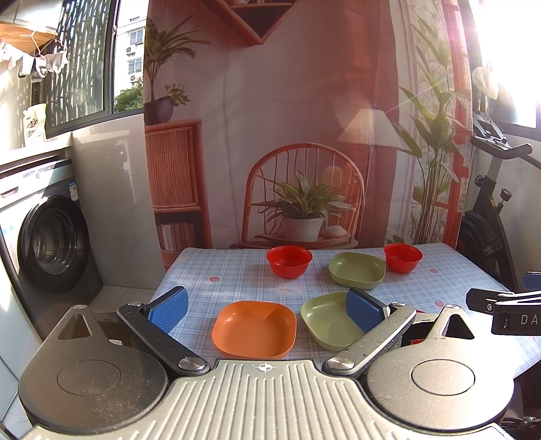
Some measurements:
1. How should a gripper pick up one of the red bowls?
Pinch its rim from above.
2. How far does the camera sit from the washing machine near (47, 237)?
~0.992 meters
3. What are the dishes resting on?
The dishes are on a table covered with a light, checked tablecloth.
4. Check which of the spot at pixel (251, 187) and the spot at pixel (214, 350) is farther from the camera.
the spot at pixel (251, 187)
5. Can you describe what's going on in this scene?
Robot grippers face a table with a checked cloth, set with red bowls and green and orange dishes. Behind it hangs a backdrop printed with a chair, a lamp and potted plants. A front-loading washing machine stands on the left, and what looks like an exercise bike is on the right by a bright window.
